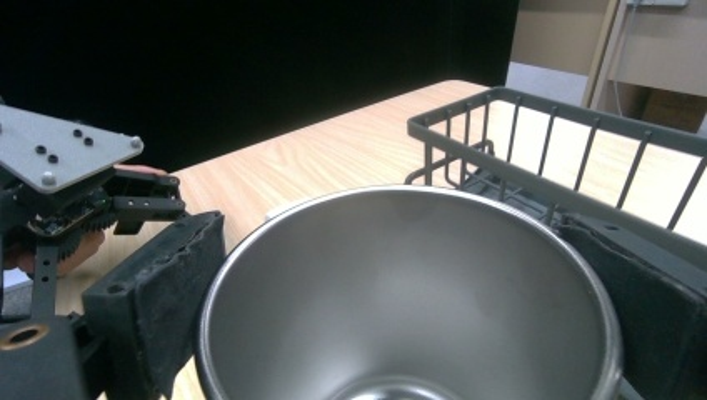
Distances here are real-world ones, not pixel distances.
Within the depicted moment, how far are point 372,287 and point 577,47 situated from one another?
71.47 inches

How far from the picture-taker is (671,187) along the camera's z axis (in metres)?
0.318

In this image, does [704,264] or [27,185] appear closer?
[704,264]

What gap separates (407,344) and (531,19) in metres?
1.907

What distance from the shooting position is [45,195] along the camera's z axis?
0.661 feet

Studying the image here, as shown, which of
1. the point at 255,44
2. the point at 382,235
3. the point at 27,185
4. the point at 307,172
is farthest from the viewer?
the point at 255,44

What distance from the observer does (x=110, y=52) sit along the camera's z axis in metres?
0.592

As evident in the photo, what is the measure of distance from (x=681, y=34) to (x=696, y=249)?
163.9cm

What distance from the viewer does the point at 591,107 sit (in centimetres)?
154.7

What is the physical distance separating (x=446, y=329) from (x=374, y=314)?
0.070ft

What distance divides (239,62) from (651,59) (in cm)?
149.7

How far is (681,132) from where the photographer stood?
0.186 meters

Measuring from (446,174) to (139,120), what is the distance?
2.020 ft

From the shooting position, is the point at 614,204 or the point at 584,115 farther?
the point at 614,204

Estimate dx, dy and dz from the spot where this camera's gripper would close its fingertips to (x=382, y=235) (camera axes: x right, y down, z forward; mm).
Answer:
(0, 4, -6)

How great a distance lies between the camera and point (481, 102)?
0.261 meters

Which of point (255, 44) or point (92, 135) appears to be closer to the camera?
point (92, 135)

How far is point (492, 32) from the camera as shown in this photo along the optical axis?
50.03 inches

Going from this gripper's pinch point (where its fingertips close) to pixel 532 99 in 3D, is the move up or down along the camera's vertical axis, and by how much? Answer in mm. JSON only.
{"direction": "up", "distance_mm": 75}

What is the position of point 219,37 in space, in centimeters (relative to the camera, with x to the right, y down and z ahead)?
(-25.9, -31.4, 69.8)

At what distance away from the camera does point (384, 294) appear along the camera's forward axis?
110mm

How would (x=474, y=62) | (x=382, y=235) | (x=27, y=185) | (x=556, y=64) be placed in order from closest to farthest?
(x=382, y=235) < (x=27, y=185) < (x=474, y=62) < (x=556, y=64)

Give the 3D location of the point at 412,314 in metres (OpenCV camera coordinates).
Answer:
(0.018, 0.035, 0.109)

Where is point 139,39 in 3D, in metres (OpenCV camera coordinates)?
(-0.363, -0.273, 0.612)

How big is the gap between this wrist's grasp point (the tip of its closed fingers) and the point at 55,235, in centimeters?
21.5

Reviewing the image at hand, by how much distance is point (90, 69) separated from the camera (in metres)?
0.584

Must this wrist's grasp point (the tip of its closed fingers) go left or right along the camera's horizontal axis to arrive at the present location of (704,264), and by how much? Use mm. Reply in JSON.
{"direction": "right", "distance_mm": 109}
